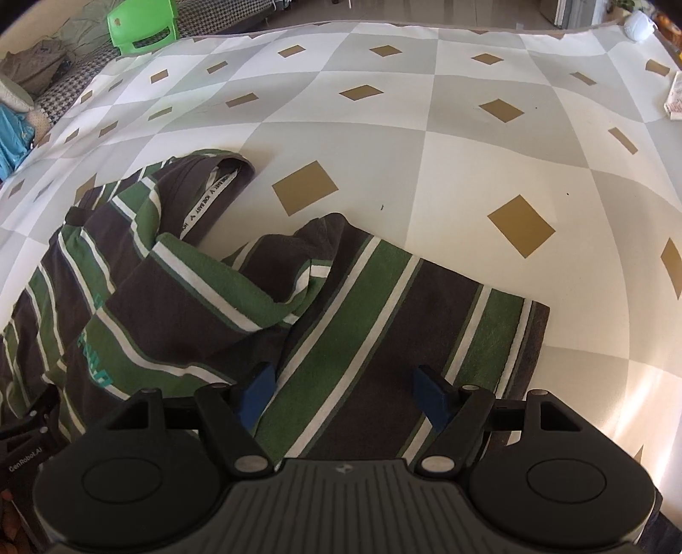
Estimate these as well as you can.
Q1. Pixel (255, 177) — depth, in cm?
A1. 25.2 cm

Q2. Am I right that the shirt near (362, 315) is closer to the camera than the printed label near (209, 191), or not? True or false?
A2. true

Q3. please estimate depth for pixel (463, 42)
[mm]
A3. 408 mm

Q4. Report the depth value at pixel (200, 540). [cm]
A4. 3.5 cm

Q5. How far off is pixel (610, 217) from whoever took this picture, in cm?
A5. 19.0 cm

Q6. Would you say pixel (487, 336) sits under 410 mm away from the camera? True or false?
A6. true

